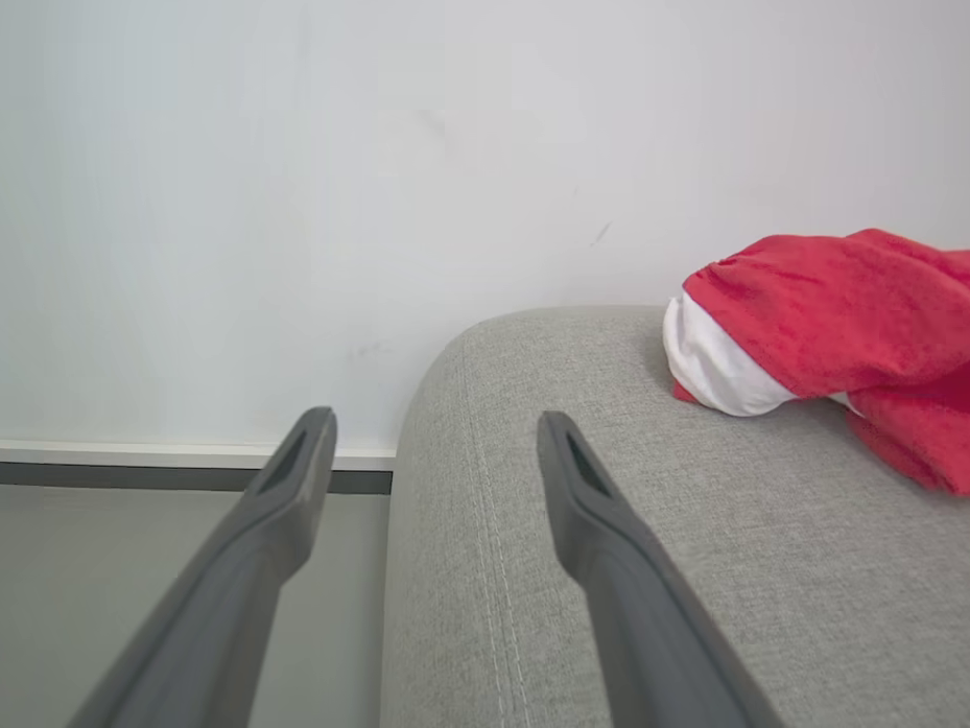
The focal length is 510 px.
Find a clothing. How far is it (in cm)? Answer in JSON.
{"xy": [874, 319], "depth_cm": 19.6}
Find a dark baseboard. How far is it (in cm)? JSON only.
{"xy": [215, 478], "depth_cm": 62.7}
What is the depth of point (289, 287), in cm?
49.5
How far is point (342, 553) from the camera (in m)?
0.582
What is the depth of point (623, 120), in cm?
42.2
